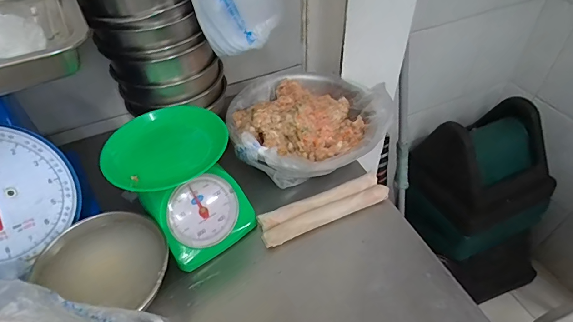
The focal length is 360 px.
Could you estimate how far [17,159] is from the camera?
19.08 inches

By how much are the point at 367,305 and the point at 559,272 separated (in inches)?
47.60

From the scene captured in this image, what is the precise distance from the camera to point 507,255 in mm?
1246

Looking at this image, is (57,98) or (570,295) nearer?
(57,98)

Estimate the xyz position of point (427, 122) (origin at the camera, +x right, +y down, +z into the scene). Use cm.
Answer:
(54.9, -15.0, 139.8)

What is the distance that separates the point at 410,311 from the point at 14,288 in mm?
456

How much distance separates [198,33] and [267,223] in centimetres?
30.0

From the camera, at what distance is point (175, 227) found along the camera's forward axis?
0.51 metres

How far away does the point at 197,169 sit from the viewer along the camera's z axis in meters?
0.49

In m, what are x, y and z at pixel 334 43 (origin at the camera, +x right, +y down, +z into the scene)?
(0.113, -0.272, 0.835)

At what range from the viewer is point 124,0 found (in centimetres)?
48.4

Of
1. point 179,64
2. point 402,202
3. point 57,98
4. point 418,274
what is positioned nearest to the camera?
point 418,274

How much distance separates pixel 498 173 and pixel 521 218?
10.19 inches

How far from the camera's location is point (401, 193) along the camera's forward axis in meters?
1.09

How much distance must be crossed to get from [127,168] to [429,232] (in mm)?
1114

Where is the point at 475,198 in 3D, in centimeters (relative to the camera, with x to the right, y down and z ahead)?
(58.8, 11.5, 111.7)

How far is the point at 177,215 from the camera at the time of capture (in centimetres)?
51.6

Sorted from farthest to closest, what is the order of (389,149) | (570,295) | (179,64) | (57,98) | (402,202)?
(570,295)
(402,202)
(389,149)
(57,98)
(179,64)

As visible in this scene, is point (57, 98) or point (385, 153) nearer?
point (57, 98)

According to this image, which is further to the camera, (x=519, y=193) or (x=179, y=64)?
(x=519, y=193)

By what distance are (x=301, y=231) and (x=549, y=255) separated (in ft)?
3.73

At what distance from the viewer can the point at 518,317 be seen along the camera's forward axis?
51.37 inches

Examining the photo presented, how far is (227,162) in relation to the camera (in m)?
0.64
